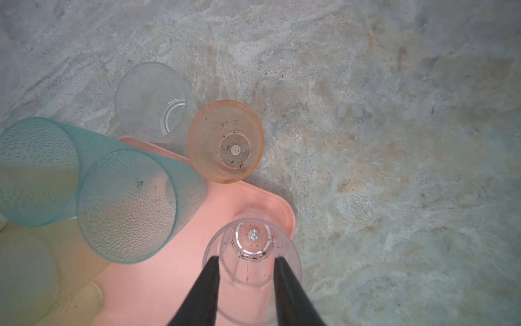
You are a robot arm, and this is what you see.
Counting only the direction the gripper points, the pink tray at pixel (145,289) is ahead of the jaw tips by 9 centimetres.
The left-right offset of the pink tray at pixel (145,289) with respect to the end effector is 14 centimetres left.
